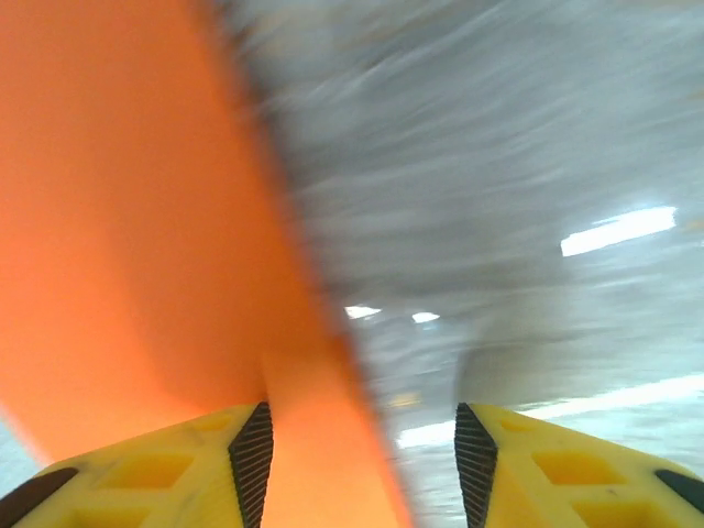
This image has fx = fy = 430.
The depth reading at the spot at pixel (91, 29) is 0.07m.
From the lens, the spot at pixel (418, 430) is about 0.10m away.
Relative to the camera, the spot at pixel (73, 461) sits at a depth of 0.06m.
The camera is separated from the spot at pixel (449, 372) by 0.09m.
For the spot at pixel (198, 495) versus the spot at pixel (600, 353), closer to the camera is the spot at pixel (198, 495).
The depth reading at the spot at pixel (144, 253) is 0.09m.
